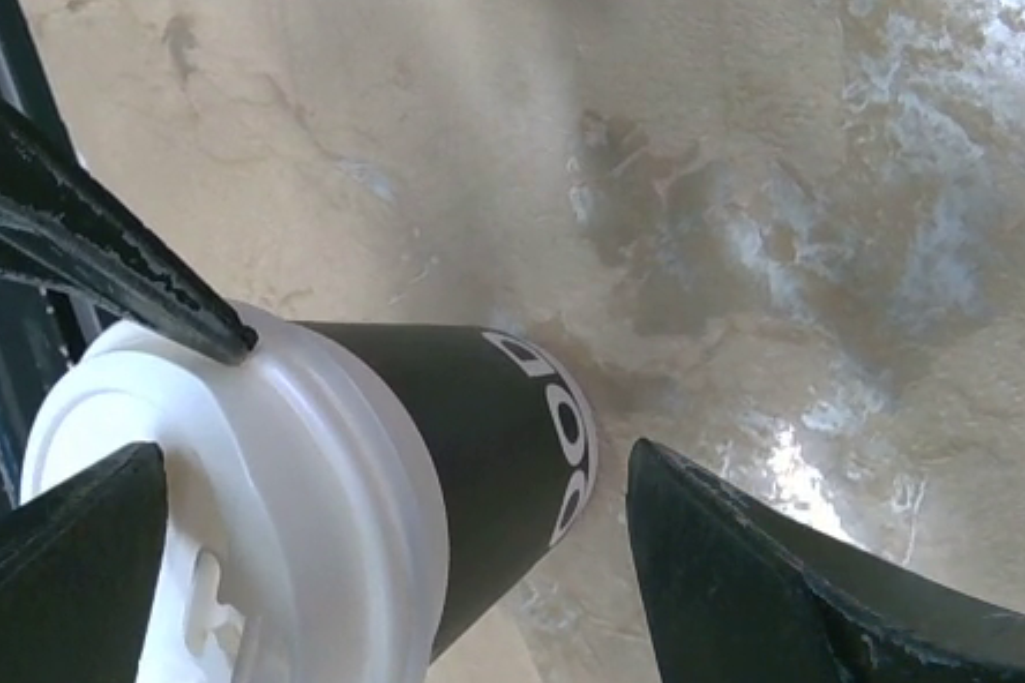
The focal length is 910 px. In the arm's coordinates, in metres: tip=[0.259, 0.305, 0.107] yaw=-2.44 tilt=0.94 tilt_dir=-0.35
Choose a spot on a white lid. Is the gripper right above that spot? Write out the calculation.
White lid: at (298, 605)
Going straight down, the gripper lands at: (397, 462)
Offset right in the image ≈ -0.001 m
Offset up in the image ≈ -0.017 m
Image right, in the arm's axes = (cos(yaw), sin(yaw)) = (cos(-2.44), sin(-2.44)) = (-0.764, -0.645)
Image up, in the arm's axes = (-sin(yaw), cos(yaw)) = (0.645, -0.764)
Move = offset right × image right + offset up × image up = -0.001 × (-0.764, -0.645) + (-0.017) × (0.645, -0.764) = (-0.010, 0.014) m
New position = tip + move = (0.259, 0.305) + (-0.010, 0.014) = (0.249, 0.319) m
Distance to move = √((-0.010)² + 0.014²) = 0.017 m
Lined up (within 0.02 m)? 0.017 < 0.02, so yes
